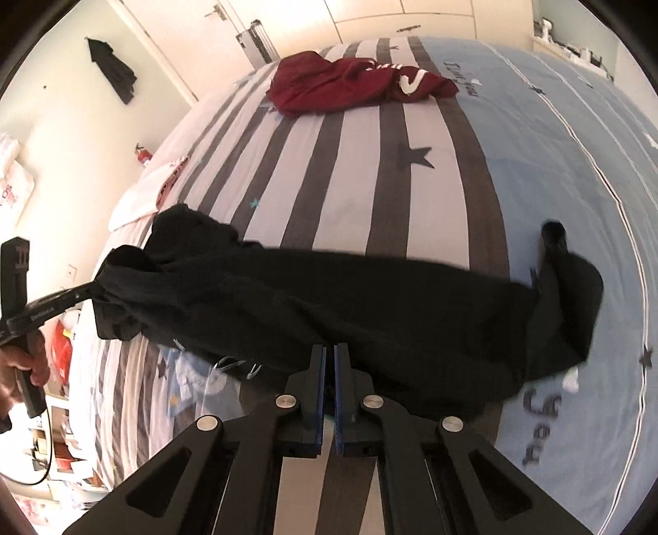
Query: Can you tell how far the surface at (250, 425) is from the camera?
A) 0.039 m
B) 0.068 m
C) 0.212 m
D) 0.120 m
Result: B
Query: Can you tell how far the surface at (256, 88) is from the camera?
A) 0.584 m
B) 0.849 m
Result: A
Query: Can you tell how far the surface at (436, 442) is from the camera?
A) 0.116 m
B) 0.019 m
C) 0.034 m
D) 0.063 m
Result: D
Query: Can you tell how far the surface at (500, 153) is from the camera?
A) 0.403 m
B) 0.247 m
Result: B
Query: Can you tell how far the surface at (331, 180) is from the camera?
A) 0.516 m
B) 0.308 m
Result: B
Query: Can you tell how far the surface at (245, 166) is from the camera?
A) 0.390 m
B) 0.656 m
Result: A
